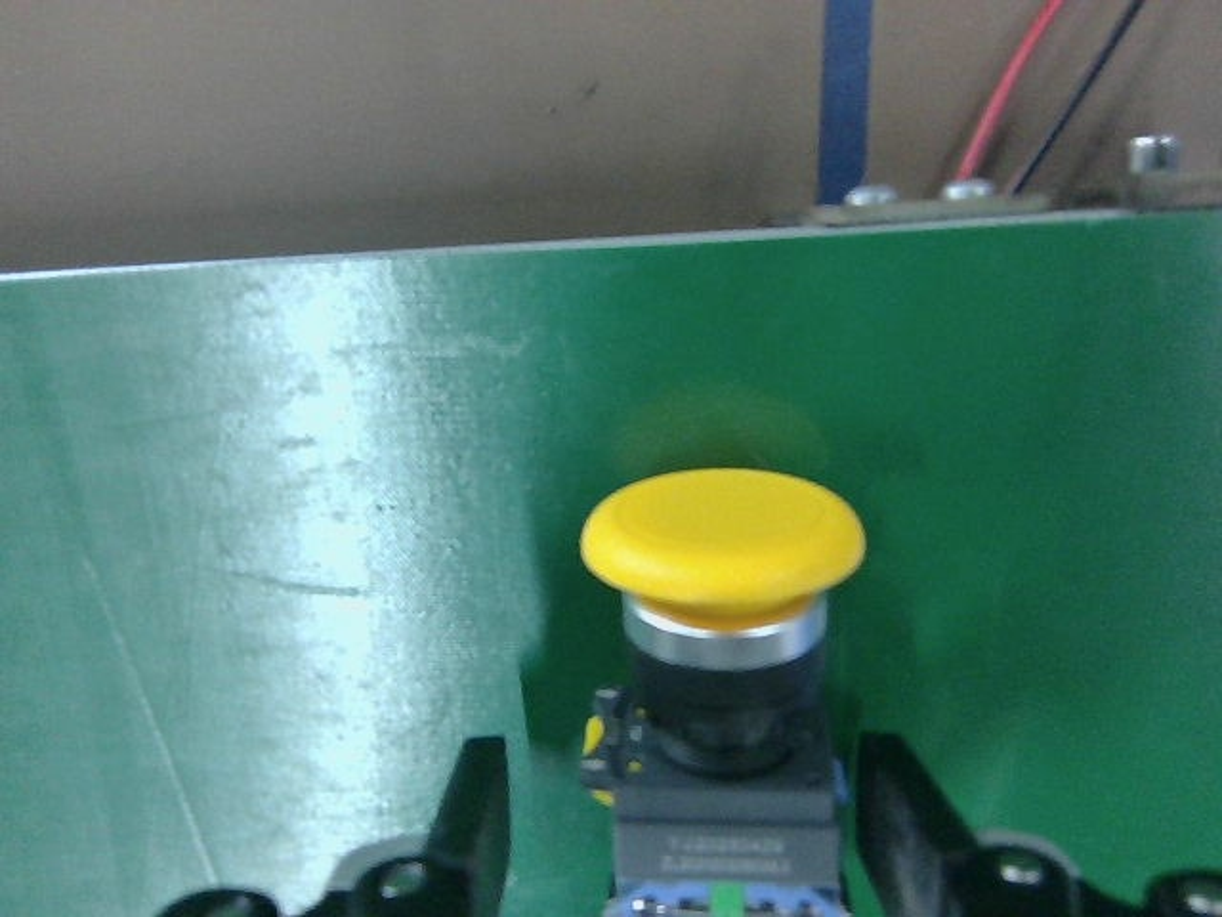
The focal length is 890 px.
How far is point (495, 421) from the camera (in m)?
0.15
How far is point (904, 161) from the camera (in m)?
0.20
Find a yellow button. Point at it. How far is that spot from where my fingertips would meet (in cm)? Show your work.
Where the fingertips would meet: pixel (680, 778), depth ≈ 16.0 cm
Yellow button: pixel (722, 549), depth ≈ 12.4 cm
Ahead = object depth - fingertip depth = 12.4 - 16.0 = -3.6 cm
Right of the fingertips ≈ 0.3 cm
Down from the fingertips ≈ -4.5 cm
Total distance = √(ahead² + right² + down²) = √((-3.6)² + 0.3² + (-4.5)²) = 5.8 cm
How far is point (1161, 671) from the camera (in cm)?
14.7
